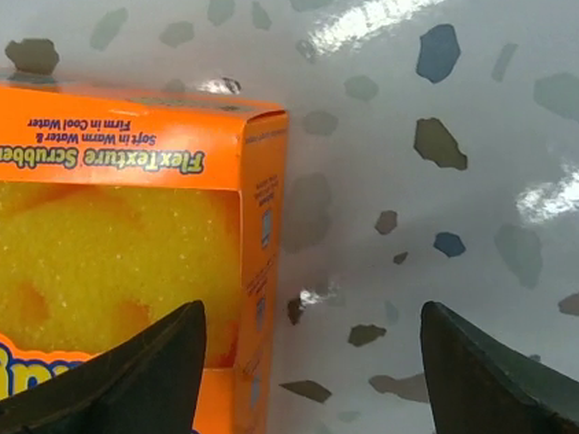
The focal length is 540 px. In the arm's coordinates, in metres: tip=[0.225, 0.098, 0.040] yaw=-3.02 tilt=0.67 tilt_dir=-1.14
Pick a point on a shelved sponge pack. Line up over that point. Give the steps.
Shelved sponge pack: at (81, 209)
Spot straight below the gripper: (334, 282)
Offset right in the picture ≈ -0.061 m
Offset up in the picture ≈ 0.030 m
Picture right, in the arm's axes = (cos(yaw), sin(yaw)) = (cos(-3.02), sin(-3.02)) = (-0.993, -0.121)
Picture up, in the arm's axes = (-sin(yaw), cos(yaw)) = (0.121, -0.993)
Move = offset right × picture right + offset up × picture up = -0.061 × (-0.993, -0.121) + 0.030 × (0.121, -0.993) = (0.064, -0.022) m
New position = tip + move = (0.225, 0.098) + (0.064, -0.022) = (0.289, 0.076) m
Length of the move = √(0.064² + (-0.022)²) = 0.068 m
Lined up before the move (within 0.02 m)? 0.068 ≥ 0.02, so no
